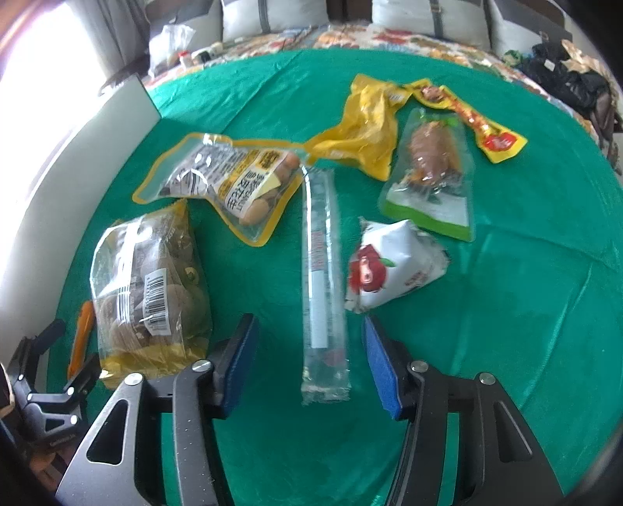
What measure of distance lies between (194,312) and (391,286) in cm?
9.9

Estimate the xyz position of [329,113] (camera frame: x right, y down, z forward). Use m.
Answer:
(0.022, -0.147, 0.213)

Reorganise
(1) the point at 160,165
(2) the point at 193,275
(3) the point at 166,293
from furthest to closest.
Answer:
(1) the point at 160,165 > (2) the point at 193,275 > (3) the point at 166,293

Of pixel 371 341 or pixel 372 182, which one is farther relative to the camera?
pixel 372 182

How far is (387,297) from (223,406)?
0.090m

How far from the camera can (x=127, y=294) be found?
0.309 ft

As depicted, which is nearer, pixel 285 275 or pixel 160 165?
pixel 285 275

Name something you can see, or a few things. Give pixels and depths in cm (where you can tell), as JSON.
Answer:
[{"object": "green-edged pouch", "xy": [432, 175], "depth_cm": 14.5}, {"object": "long clear tube packet", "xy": [323, 280]}, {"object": "orange sausage stick", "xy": [81, 335]}, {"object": "yellow-edged pouch", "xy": [222, 183], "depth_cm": 15.4}, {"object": "crumpled yellow wrapper", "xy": [362, 129], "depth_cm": 16.2}, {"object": "long yellow packet", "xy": [475, 121], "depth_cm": 16.5}]

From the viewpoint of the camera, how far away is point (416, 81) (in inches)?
8.77

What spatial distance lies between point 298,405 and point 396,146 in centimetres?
19.1

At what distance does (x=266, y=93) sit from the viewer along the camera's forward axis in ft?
0.839

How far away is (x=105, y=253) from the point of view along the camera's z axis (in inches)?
4.22

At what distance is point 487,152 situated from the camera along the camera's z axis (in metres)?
0.154

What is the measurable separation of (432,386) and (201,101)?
421 mm

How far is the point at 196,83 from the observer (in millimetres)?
349

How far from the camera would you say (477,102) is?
20.2 cm

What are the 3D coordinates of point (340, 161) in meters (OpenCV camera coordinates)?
(0.023, -0.067, 0.158)

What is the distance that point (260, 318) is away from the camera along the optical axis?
0.134 meters
